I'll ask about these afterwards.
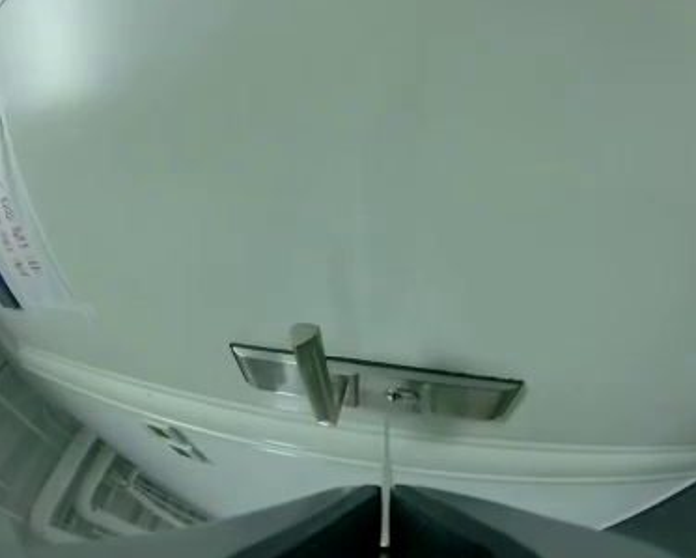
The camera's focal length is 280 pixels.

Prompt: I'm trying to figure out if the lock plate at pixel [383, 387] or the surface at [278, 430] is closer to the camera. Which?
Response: The lock plate at pixel [383, 387]

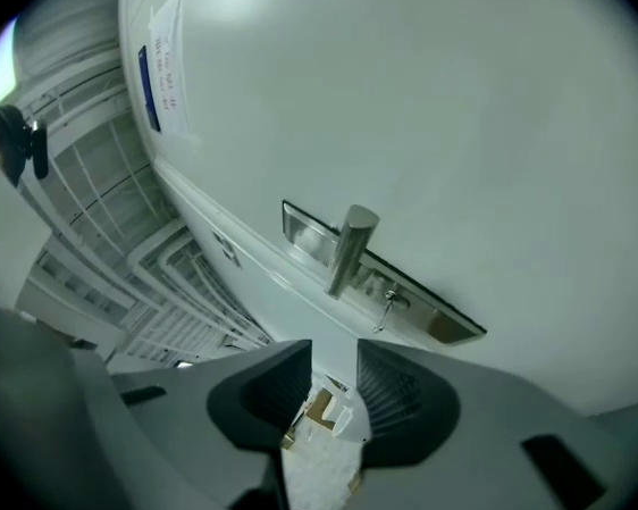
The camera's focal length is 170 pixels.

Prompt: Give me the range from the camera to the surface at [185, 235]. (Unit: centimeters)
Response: 121.2 centimetres

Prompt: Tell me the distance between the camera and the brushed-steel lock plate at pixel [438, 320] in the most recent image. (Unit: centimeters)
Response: 18.5 centimetres

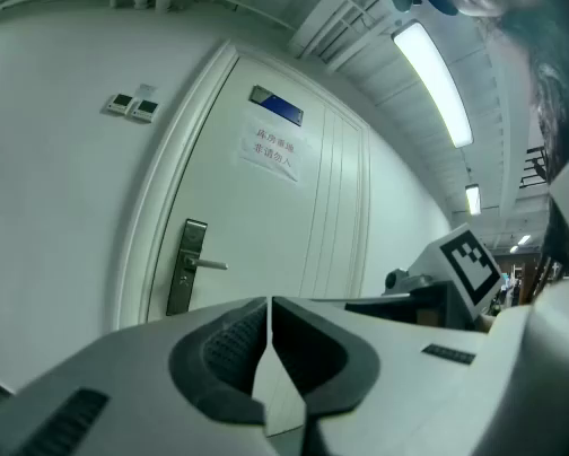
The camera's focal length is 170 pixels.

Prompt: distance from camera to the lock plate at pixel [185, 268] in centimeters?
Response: 49.4 centimetres

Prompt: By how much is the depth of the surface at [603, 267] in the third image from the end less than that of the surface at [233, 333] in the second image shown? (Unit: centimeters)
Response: 255.3 centimetres

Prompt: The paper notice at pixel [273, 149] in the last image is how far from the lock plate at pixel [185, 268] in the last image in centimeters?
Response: 58.7 centimetres

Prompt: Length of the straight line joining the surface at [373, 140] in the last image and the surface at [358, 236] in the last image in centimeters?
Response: 82.9 centimetres

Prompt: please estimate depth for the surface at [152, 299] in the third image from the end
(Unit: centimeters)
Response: 31.0 centimetres

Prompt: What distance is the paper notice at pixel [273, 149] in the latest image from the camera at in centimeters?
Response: 69.7 centimetres

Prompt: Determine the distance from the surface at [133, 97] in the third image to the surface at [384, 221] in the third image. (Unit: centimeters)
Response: 156.8 centimetres

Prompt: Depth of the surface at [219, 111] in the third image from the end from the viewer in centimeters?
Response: 19.0 centimetres

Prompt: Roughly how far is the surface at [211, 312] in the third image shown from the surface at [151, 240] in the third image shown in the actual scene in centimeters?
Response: 52.5 centimetres

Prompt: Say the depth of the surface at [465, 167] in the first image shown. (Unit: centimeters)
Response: 17.3 centimetres

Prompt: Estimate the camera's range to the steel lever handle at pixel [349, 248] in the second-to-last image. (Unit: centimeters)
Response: 12.3 centimetres

